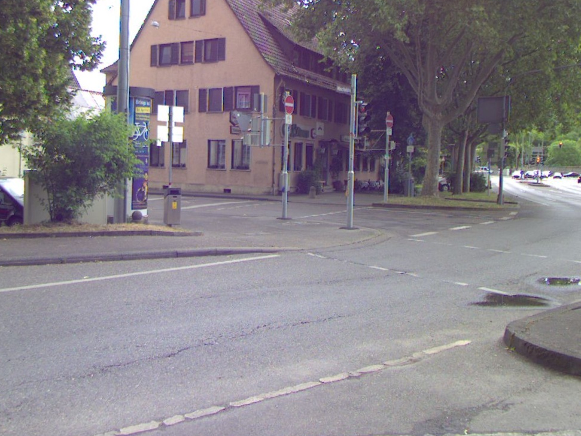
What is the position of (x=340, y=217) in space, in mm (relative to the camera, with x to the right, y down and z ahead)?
(1537, -26, 19275)

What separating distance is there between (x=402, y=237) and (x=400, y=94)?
24509 mm

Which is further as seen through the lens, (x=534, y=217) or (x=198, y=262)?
(x=534, y=217)

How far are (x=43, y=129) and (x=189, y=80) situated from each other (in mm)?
23847

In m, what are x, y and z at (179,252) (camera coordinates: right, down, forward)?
(-1.91, 0.57, 9.94)

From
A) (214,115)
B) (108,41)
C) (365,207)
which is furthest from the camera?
(214,115)

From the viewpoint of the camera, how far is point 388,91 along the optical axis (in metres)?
36.7

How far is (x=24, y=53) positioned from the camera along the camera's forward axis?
927cm

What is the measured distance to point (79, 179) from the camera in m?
11.6

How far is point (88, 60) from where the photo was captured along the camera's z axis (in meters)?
11.0

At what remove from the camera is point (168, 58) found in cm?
3494

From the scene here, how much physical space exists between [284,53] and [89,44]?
83.9ft

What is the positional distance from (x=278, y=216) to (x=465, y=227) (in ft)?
17.6

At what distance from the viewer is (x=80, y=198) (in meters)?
13.5

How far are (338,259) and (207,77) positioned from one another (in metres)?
25.5

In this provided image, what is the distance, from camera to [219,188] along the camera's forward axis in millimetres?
33610

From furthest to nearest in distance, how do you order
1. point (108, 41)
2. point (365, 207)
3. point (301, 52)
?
point (301, 52)
point (365, 207)
point (108, 41)

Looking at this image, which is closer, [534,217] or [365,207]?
[534,217]

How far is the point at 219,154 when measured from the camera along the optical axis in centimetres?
3413

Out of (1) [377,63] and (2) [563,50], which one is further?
(1) [377,63]

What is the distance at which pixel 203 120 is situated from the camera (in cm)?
3401

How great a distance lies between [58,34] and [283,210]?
12.4 meters

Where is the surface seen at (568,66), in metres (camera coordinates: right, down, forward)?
(14.69, -7.83, 33.40)
